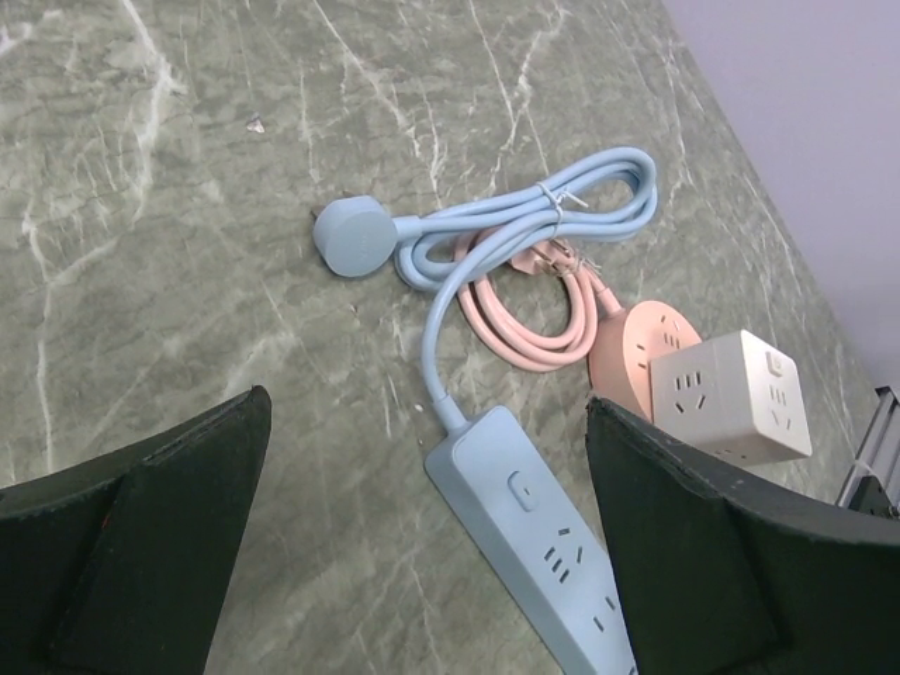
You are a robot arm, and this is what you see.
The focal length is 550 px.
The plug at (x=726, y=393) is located 20.4 cm from the end effector's fingertips.
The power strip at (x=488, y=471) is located 10.5 cm from the end effector's fingertips.
